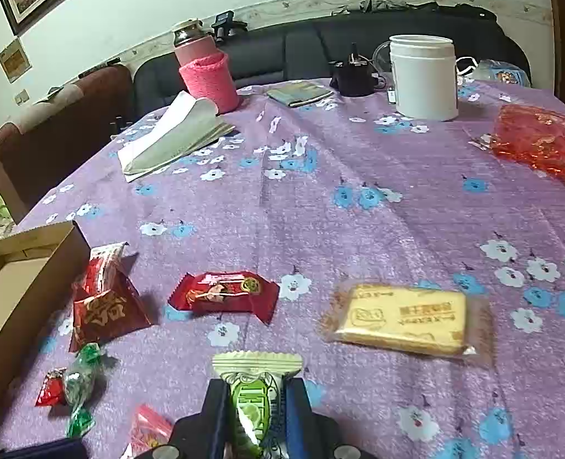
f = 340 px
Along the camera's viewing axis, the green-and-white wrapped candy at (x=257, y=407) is 101 mm out.
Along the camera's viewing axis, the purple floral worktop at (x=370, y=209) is 238 mm out.
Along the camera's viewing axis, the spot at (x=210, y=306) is 203 mm out.
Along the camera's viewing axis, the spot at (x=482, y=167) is 284 mm out.
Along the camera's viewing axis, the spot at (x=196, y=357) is 183 mm out.
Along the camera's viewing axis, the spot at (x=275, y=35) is 1354 mm out.
